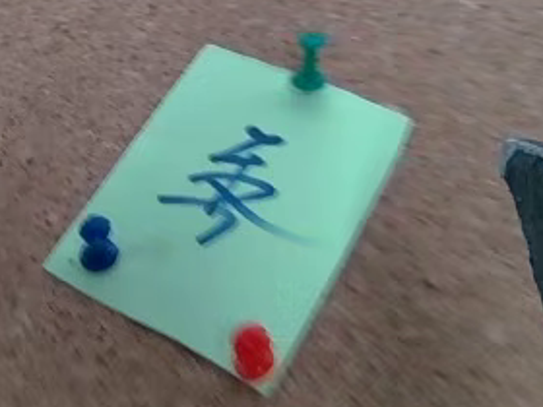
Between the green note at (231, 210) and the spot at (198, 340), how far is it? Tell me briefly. My estimate is 3.0 cm.
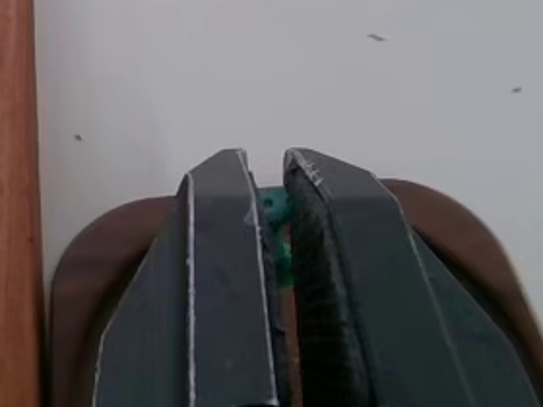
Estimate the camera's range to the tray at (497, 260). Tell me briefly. It's about 15.3 cm away.
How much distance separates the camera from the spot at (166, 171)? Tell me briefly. 16.9 cm, roughly.
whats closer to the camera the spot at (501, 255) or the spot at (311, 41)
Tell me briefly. Closer: the spot at (501, 255)
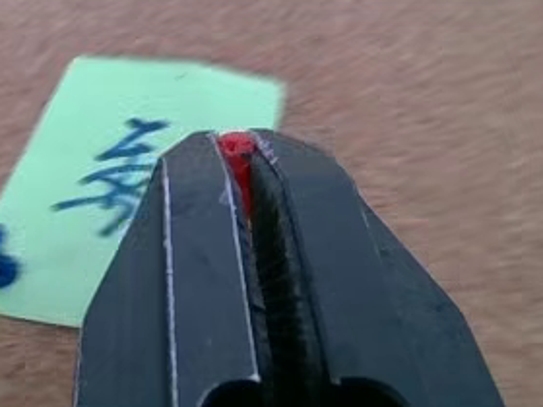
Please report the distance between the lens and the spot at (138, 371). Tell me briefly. 6.1 cm from the camera.
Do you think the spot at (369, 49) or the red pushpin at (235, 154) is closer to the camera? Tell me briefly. Looks like the red pushpin at (235, 154).
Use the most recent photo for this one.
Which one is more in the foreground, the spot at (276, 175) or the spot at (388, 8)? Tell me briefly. The spot at (276, 175) is nearer the lens.
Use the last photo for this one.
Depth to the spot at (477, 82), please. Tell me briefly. About 17.8 cm from the camera.
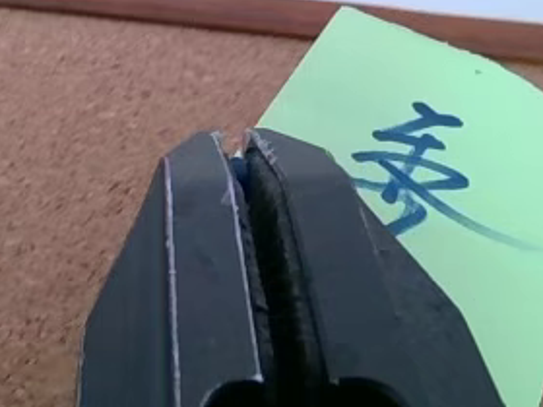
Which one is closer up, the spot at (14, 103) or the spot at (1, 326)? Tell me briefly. That's the spot at (1, 326).
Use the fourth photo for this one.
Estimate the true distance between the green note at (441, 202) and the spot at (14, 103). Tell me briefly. approx 12.7 cm
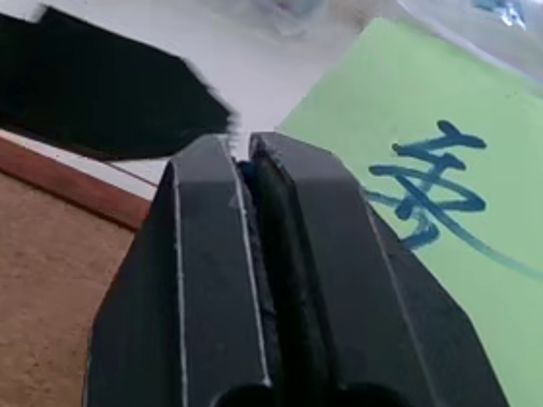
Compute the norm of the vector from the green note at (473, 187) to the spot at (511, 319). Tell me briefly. It comes to 2.4 cm.
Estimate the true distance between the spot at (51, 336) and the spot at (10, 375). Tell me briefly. About 1.9 cm.
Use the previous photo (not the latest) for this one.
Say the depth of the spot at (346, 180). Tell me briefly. 8.2 cm from the camera.
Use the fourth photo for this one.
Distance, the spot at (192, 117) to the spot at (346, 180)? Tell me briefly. approx 12.4 cm
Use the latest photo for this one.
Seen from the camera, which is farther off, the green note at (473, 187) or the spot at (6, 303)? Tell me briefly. The spot at (6, 303), by depth.
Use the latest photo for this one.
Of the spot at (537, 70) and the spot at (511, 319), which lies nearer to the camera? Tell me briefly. Should be the spot at (511, 319).
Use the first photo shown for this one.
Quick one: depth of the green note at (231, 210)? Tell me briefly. It's roughly 16.3 cm from the lens.
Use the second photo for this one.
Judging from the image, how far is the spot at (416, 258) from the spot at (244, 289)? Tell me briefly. roughly 1.7 cm
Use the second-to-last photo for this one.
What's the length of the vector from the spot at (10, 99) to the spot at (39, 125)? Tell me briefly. 1.6 cm or so.
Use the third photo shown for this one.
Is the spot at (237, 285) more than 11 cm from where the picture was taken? no
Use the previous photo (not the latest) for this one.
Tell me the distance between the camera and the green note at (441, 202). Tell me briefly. About 12.6 cm from the camera.
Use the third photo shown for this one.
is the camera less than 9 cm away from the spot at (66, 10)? no
